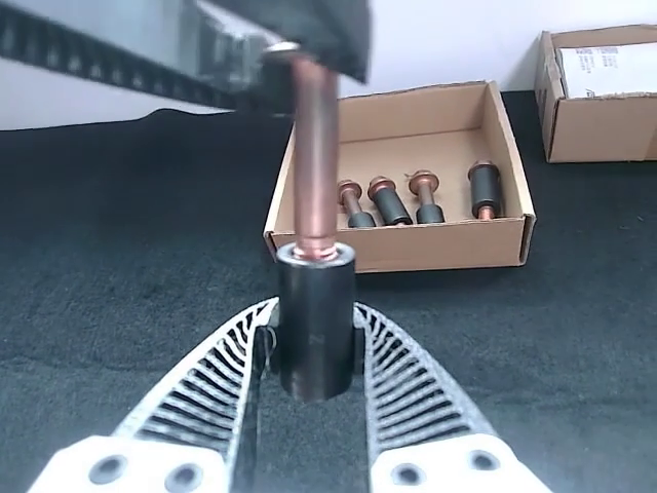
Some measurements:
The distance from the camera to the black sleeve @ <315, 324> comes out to 114 millimeters.
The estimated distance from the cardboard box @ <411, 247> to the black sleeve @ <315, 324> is 169 millimeters.
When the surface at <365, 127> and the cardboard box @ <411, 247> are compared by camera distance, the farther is the surface at <365, 127>.
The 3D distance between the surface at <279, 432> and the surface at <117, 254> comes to 198 millimeters.
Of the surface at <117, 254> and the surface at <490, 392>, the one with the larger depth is the surface at <117, 254>.
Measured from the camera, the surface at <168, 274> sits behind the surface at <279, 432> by 90 millimeters.
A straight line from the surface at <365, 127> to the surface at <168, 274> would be 190 millimeters long.
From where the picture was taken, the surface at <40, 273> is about 356 millimeters away.
